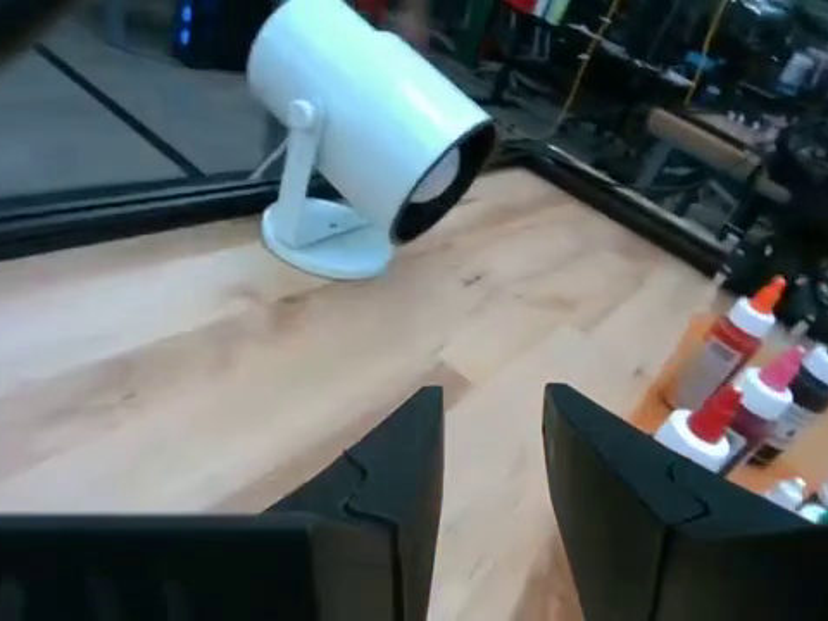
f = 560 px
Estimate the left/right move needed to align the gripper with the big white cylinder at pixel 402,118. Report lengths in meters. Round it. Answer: That's 0.04 m to the left.
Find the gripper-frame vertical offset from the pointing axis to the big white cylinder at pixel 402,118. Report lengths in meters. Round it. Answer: Go 0.05 m up.
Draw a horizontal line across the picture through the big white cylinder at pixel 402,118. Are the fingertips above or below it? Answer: In the picture, the fingertips are below the big white cylinder at pixel 402,118.
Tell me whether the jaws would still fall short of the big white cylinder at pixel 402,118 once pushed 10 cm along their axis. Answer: yes
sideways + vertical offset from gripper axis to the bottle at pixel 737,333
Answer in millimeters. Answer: You'd move 191 mm to the right and 88 mm down.
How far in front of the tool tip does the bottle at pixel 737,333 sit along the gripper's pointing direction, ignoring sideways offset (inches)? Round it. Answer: Roughly 10 in ahead of the tips.
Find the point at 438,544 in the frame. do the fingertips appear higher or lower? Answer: The fingertips are higher in the frame.
